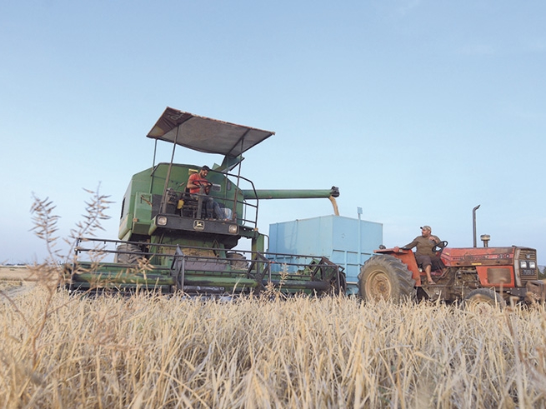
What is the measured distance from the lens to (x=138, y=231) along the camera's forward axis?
874 cm

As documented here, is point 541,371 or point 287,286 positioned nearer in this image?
point 541,371

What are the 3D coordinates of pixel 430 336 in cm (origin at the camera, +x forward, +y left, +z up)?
(278, -97, -81)

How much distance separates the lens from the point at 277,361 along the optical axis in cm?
218

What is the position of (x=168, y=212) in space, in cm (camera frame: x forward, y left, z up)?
(859, 189, -15)

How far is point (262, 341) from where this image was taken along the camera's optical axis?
2558 millimetres

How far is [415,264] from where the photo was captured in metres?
7.27

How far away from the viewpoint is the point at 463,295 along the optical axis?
671 cm

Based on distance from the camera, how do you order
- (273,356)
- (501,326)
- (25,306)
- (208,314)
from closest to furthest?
(273,356) → (501,326) → (208,314) → (25,306)

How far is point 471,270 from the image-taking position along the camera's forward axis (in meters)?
6.97

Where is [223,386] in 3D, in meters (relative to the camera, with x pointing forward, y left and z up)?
(1.96, 0.20, -0.77)

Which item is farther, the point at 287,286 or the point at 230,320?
the point at 287,286

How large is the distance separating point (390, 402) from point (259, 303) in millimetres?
3466

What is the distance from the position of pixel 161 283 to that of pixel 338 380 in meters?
4.86

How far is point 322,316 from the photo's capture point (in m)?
3.06

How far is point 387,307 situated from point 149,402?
3.36 meters

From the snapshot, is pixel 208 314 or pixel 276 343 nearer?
pixel 276 343

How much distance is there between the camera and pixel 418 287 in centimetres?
738

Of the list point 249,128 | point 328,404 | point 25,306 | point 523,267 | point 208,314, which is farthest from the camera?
point 249,128

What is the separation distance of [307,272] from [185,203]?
265cm

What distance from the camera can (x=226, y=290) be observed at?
22.1 ft

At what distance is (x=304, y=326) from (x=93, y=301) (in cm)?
246

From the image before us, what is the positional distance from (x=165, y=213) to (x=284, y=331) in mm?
5804
